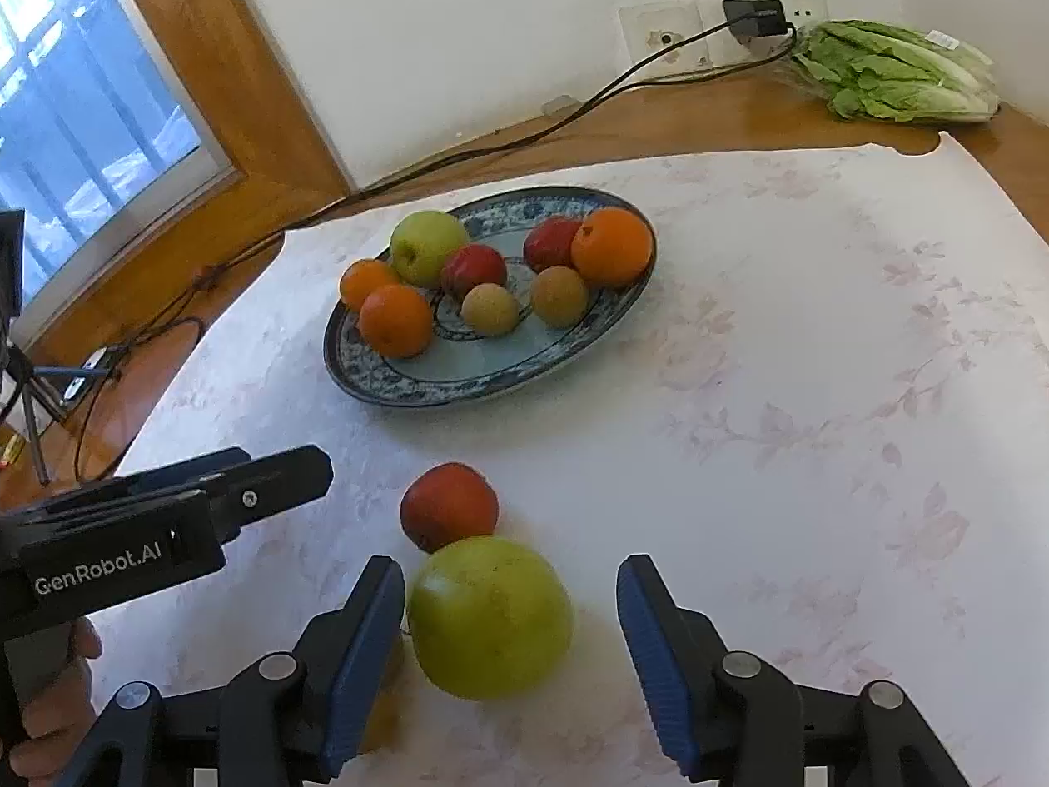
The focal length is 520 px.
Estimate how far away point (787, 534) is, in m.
0.14
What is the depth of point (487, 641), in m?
0.11
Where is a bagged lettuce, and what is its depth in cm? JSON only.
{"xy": [870, 69], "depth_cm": 26.9}
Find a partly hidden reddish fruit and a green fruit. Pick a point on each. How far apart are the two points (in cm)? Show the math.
Partly hidden reddish fruit: at (449, 505), depth ≈ 16.0 cm
Green fruit: at (486, 610), depth ≈ 11.5 cm
Difference across the image ≈ 2.3 cm
Depth difference = 16.0 − 11.5 = 4.5 cm
Distance = √(difference across the image² + depth difference²) = √(2.3² + 4.5²) = 5.1 cm
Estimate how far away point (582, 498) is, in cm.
17.4
